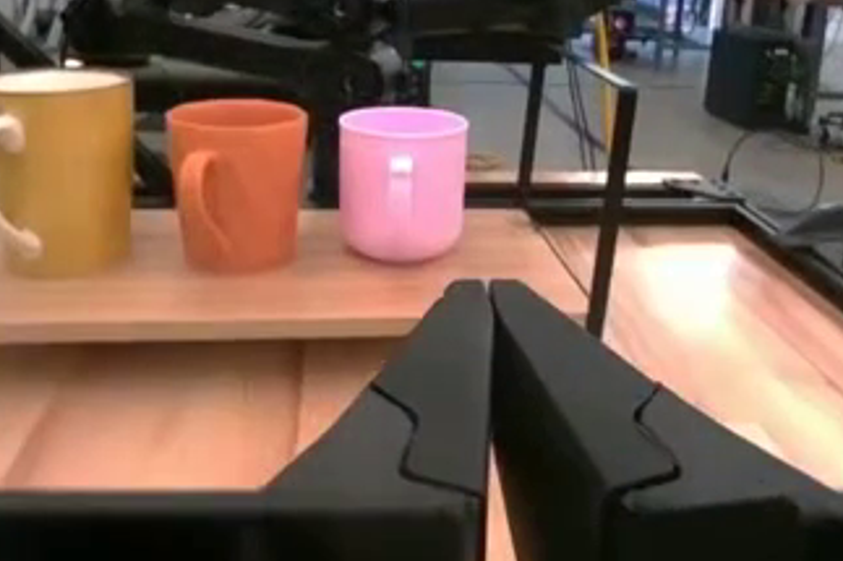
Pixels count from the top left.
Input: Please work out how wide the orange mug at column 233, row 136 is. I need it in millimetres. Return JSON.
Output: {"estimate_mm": 80}
